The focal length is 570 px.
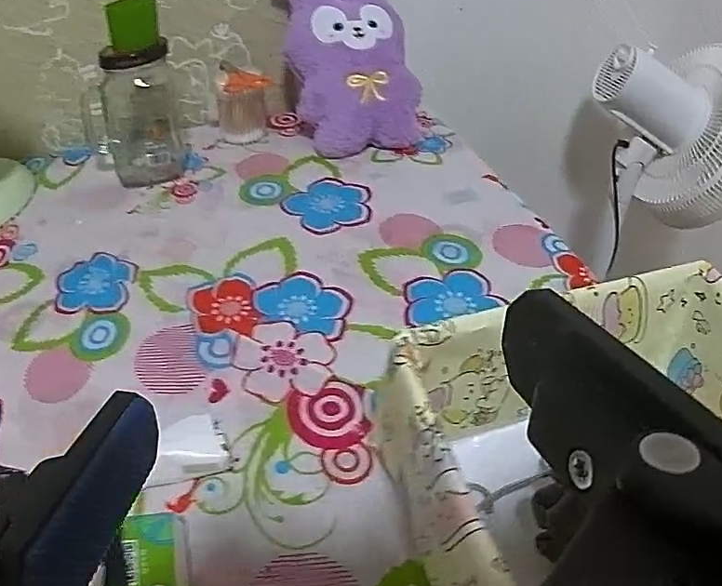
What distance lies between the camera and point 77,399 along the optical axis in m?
0.343

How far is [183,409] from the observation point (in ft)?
1.123

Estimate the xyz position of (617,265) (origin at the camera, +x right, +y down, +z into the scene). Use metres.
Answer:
(0.540, -0.050, 1.127)

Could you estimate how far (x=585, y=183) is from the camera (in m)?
0.941

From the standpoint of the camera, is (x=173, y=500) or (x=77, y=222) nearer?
(x=173, y=500)

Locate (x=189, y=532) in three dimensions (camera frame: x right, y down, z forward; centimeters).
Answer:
(-9.1, 12.9, 27.7)

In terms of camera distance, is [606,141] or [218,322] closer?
[218,322]

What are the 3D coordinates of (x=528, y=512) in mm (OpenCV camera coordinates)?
(85, 116, 275)

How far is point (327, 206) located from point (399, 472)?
0.310 metres

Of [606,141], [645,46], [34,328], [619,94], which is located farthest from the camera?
[606,141]

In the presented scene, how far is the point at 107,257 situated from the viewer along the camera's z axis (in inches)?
18.13

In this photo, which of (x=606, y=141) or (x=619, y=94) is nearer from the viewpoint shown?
(x=619, y=94)

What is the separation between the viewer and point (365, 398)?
34.9 centimetres

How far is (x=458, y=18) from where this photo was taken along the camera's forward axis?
68.8cm

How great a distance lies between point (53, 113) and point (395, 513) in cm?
60.3

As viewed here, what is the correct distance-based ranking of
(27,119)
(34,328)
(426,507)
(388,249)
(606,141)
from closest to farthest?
(426,507)
(34,328)
(388,249)
(27,119)
(606,141)

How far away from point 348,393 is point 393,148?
1.117 feet

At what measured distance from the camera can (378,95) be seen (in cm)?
57.1

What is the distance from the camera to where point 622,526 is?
0.049 metres

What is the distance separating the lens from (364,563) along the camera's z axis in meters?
0.267

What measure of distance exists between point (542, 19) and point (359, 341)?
595 millimetres

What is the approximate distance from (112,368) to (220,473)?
0.387 ft

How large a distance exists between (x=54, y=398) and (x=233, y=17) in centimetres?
47.8
